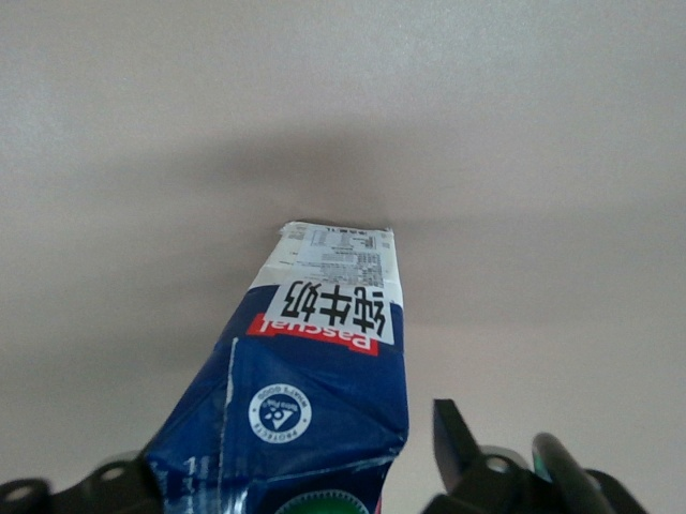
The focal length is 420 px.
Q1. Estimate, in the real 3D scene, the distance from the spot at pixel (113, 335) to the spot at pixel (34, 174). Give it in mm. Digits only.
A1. 129

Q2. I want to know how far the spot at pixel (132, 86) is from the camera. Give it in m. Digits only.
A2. 0.255

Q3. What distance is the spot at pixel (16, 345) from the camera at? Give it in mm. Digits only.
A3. 330

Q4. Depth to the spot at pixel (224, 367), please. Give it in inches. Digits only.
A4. 5.0

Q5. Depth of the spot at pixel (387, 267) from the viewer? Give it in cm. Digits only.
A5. 22.4

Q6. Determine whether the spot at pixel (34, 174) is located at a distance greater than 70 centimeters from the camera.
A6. no

